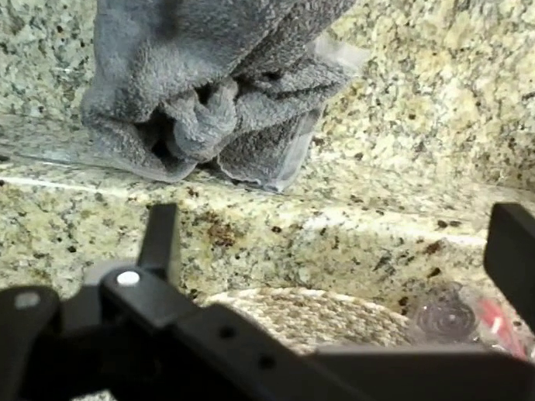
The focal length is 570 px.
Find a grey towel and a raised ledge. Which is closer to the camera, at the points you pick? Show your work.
Grey towel: pixel (227, 6), depth ~ 30.6 cm
Raised ledge: pixel (56, 216), depth ~ 41.2 cm
Depths: 30.6 < 41.2
Answer: grey towel
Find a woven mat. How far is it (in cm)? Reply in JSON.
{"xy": [308, 312], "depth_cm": 45.4}
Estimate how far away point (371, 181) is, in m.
0.50
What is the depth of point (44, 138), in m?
0.47
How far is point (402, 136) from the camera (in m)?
0.52
